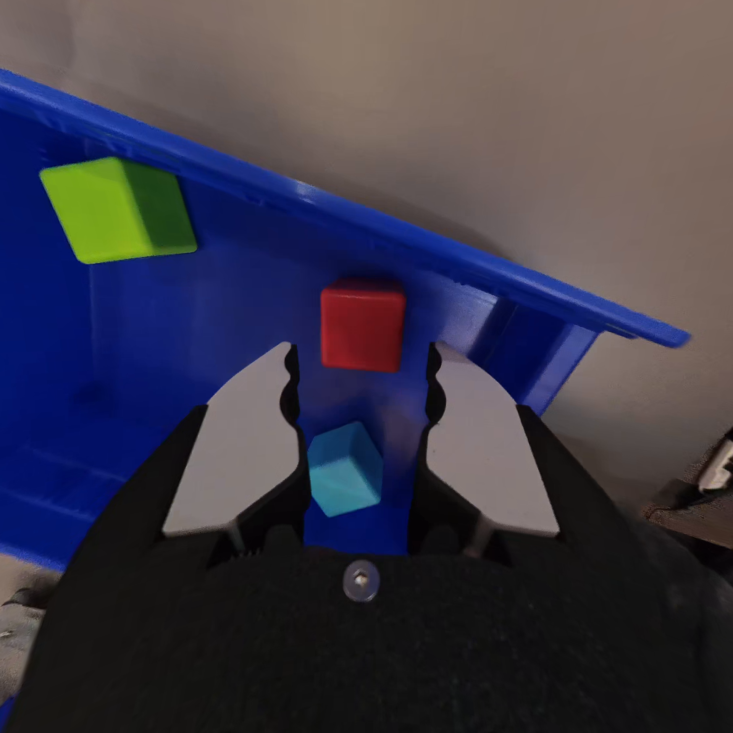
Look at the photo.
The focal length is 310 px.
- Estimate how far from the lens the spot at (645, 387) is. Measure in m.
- Around 0.194 m
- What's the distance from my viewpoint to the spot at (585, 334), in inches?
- Around 5.3 in
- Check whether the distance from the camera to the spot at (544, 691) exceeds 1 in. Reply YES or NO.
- YES
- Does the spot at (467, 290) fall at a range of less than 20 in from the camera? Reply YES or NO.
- YES
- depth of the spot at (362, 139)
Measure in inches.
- Around 6.3 in
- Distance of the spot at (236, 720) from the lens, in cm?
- Around 3.7 cm
